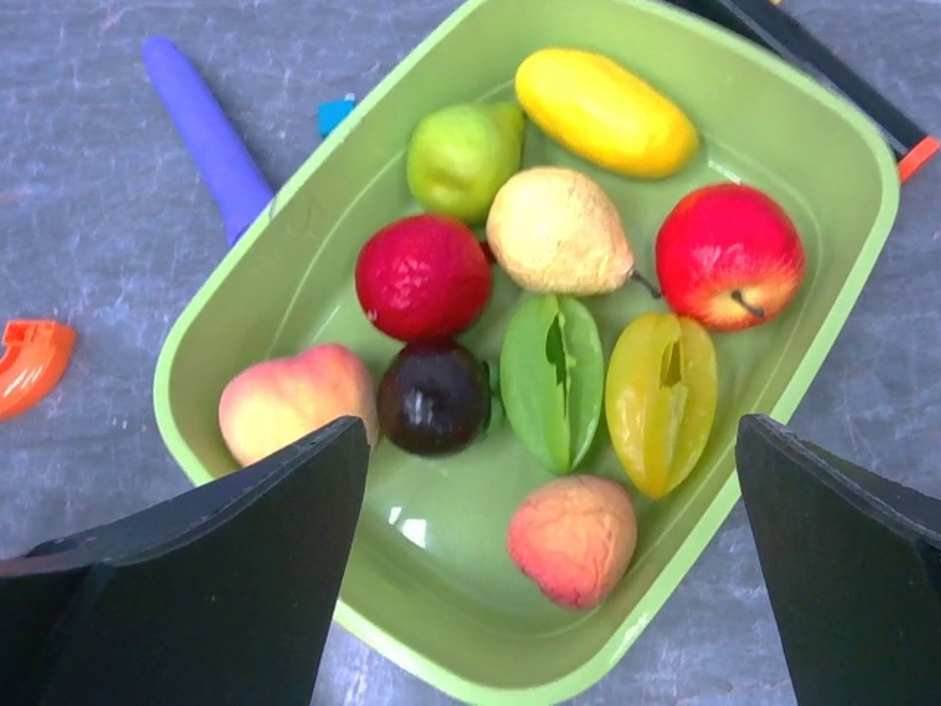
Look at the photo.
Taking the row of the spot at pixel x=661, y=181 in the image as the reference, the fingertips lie below it.
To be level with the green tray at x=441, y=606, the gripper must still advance 25 mm.
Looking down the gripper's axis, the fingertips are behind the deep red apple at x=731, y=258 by 158 mm.
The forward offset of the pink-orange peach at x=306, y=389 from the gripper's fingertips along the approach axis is 103 mm.
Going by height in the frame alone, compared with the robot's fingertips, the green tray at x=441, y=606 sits lower.
